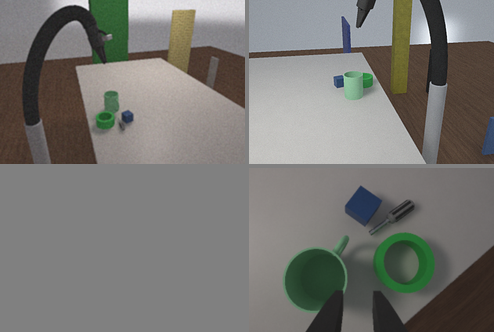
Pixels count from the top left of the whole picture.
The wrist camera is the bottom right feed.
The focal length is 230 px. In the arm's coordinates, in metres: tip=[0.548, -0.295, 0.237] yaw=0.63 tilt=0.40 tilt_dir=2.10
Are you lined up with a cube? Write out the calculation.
Cube: pixel (362, 206)
Going straight down, the gripper lands at: (351, 279)
Offset right in the picture: about 0.016 m
Offset up in the picture: about 0.129 m
Picture right, in the arm's axes = (cos(yaw), sin(yaw)) = (cos(0.63), sin(0.63)) = (0.808, 0.589)
Picture up, in the arm's axes = (-sin(yaw), cos(yaw)) = (-0.589, 0.808)
Move = offset right * picture right + offset up * picture up = 0.016 * (0.808, 0.589) + 0.129 * (-0.589, 0.808) = (-0.063, 0.114) m
New position = tip + move = (0.548, -0.295) + (-0.063, 0.114) = (0.485, -0.181) m
Length of the move = sqrt((-0.063)^2 + 0.114^2) = 0.130 m
Lined up (within 0.02 m)? 0.130 >= 0.02, so no
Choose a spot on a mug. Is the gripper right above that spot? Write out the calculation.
Mug: pixel (315, 276)
Going straight down, the gripper lands at: (351, 279)
Offset right in the picture: about -0.067 m
Offset up in the picture: about 0.003 m
Picture right, in the arm's axes = (cos(yaw), sin(yaw)) = (cos(0.63), sin(0.63)) = (0.808, 0.589)
Picture up, in the arm's axes = (-sin(yaw), cos(yaw)) = (-0.589, 0.808)
Move = offset right * picture right + offset up * picture up = -0.067 * (0.808, 0.589) + 0.003 * (-0.589, 0.808) = (-0.056, -0.037) m
New position = tip + move = (0.548, -0.295) + (-0.056, -0.037) = (0.492, -0.332) m
Length of the move = sqrt((-0.056)^2 + (-0.037)^2) = 0.067 m
Lined up (within 0.02 m)? 0.067 >= 0.02, so no
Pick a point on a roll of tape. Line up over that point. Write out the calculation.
Roll of tape: pixel (423, 260)
Going straight down, the gripper lands at: (351, 279)
Offset right in the picture: about 0.130 m
Offset up in the picture: about 0.036 m
Picture right, in the arm's axes = (cos(yaw), sin(yaw)) = (cos(0.63), sin(0.63)) = (0.808, 0.589)
Picture up, in the arm's axes = (-sin(yaw), cos(yaw)) = (-0.589, 0.808)
Move = offset right * picture right + offset up * picture up = 0.130 * (0.808, 0.589) + 0.036 * (-0.589, 0.808) = (0.084, 0.106) m
New position = tip + move = (0.548, -0.295) + (0.084, 0.106) = (0.632, -0.189) m
Length of the move = sqrt(0.084^2 + 0.106^2) = 0.135 m
Lined up to begin with (within 0.02 m)? 0.135 >= 0.02, so no
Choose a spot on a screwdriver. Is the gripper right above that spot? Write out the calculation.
Screwdriver: pixel (395, 215)
Going straight down, the gripper lands at: (351, 279)
Offset right in the picture: about 0.082 m
Offset up in the picture: about 0.121 m
Picture right, in the arm's axes = (cos(yaw), sin(yaw)) = (cos(0.63), sin(0.63)) = (0.808, 0.589)
Picture up, in the arm's axes = (-sin(yaw), cos(yaw)) = (-0.589, 0.808)
Move = offset right * picture right + offset up * picture up = 0.082 * (0.808, 0.589) + 0.121 * (-0.589, 0.808) = (-0.005, 0.146) m
New position = tip + move = (0.548, -0.295) + (-0.005, 0.146) = (0.543, -0.149) m
Length of the move = sqrt((-0.005)^2 + 0.146^2) = 0.146 m
Lined up (within 0.02 m)? 0.146 >= 0.02, so no
